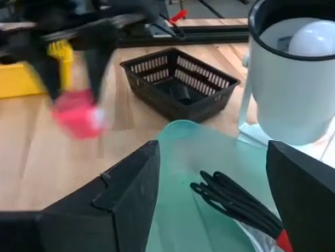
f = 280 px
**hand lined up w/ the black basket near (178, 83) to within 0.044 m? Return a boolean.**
false

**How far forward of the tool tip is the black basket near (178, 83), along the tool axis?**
0.371 m

